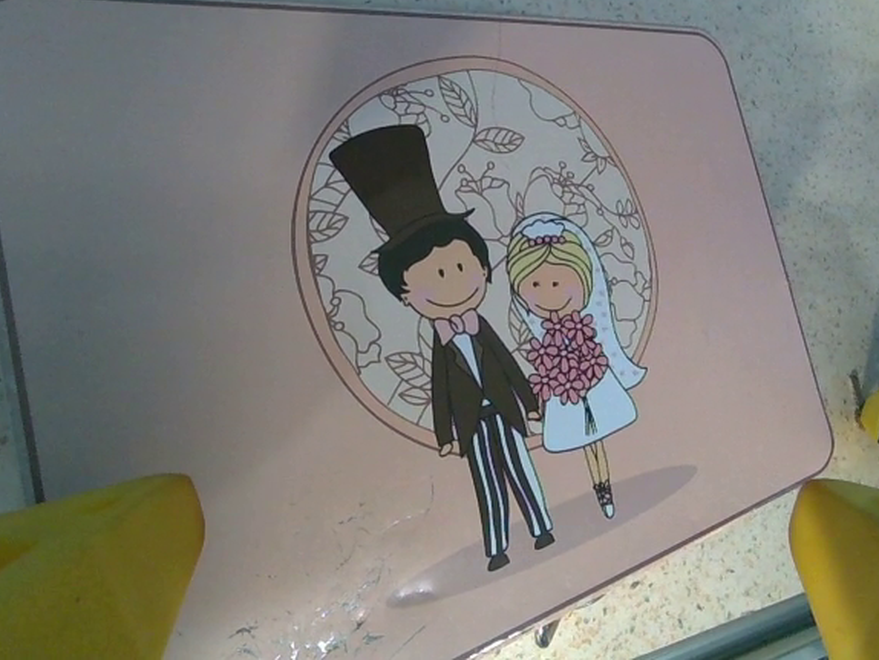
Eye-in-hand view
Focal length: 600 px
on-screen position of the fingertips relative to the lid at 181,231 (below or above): below
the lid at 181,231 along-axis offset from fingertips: 2 in
